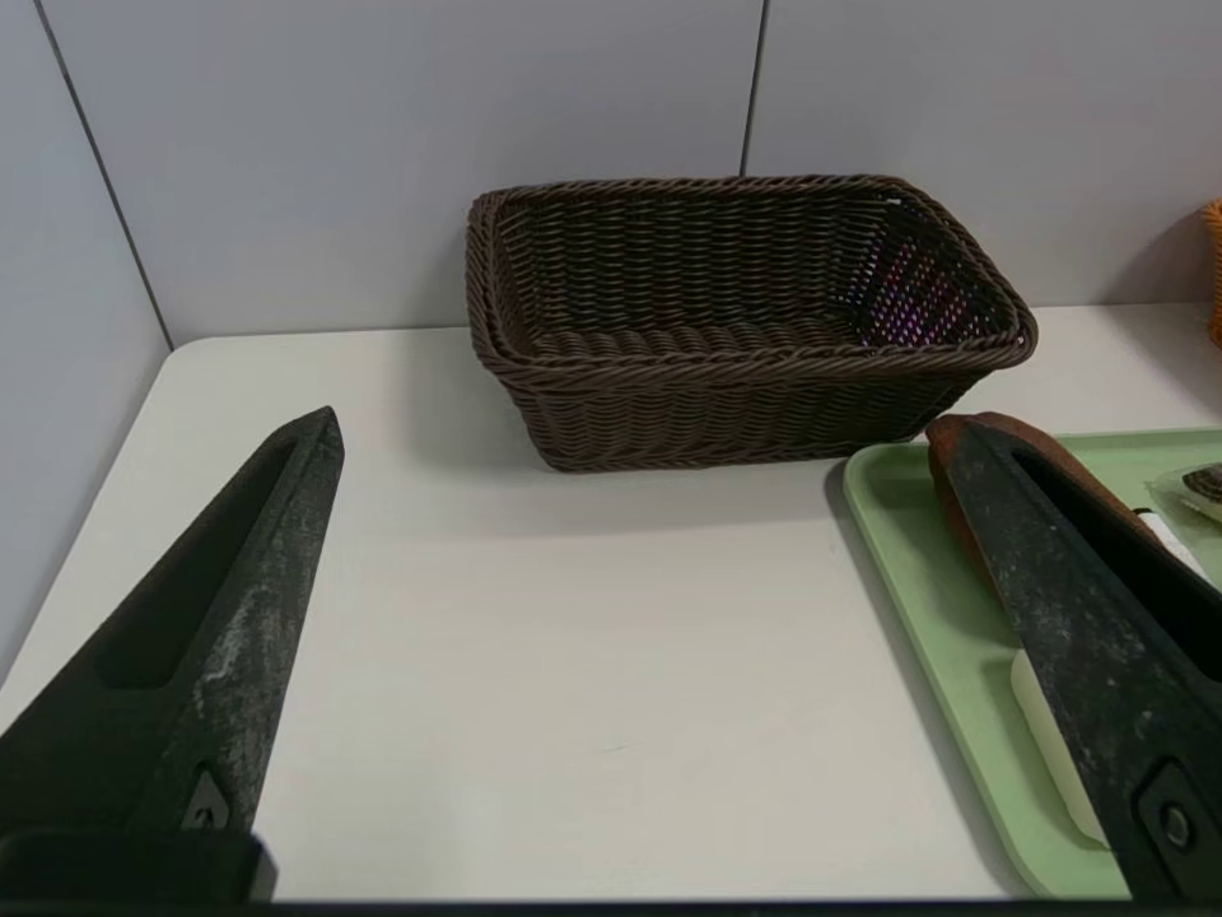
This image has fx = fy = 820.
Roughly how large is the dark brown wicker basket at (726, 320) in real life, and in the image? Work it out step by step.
Actual span ≈ 29.6 cm
Opposite edges: (472, 330), (1029, 310)
Apparent span = √((1029 - 472)² + (330 - 310)²) = 557 px
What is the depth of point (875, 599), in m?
0.416
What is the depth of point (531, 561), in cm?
43.7
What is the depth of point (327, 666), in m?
0.387
